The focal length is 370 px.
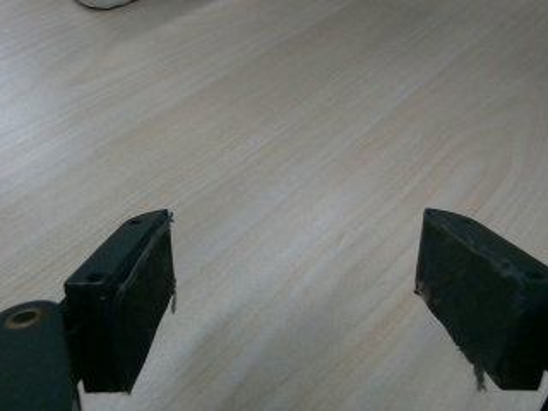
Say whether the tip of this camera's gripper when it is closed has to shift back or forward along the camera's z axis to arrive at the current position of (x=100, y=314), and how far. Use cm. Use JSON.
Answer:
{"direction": "back", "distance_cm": 4.9}

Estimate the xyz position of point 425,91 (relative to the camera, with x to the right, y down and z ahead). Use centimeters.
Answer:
(8.1, -6.1, 20.0)

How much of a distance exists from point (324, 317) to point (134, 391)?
67 millimetres

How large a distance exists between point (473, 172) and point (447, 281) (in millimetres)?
103

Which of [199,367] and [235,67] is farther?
[235,67]

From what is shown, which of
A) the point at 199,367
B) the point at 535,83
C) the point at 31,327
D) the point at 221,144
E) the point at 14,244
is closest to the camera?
the point at 31,327

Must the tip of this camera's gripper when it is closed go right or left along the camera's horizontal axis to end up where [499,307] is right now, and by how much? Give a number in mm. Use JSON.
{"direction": "right", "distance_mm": 35}

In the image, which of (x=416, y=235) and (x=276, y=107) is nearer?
(x=416, y=235)

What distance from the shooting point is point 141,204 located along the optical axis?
15.6 cm

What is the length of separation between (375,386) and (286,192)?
0.081m

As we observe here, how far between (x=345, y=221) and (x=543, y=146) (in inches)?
4.30

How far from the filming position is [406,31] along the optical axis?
23.1 cm

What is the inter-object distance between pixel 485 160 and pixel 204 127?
0.133m

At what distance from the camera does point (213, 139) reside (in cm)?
17.7

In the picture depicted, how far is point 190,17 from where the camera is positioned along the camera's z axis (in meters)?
0.236

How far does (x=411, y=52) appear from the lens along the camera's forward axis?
219mm

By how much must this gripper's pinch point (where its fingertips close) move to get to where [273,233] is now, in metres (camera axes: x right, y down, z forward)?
(-0.008, 0.004, 0.036)

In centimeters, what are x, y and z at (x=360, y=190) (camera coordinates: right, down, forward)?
(3.7, -0.6, 16.2)

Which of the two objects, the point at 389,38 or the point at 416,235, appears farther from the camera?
the point at 389,38

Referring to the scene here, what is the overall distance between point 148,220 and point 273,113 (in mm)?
113

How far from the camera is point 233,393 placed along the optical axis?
0.383 ft

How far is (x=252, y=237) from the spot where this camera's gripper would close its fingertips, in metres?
0.038

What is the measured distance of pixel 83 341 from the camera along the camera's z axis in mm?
65

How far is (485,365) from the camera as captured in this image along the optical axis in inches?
2.93

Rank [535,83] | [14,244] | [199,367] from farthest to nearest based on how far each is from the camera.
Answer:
[535,83], [14,244], [199,367]

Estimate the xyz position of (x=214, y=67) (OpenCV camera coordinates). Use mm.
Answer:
(-33, -77, 208)

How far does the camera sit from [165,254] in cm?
9.2
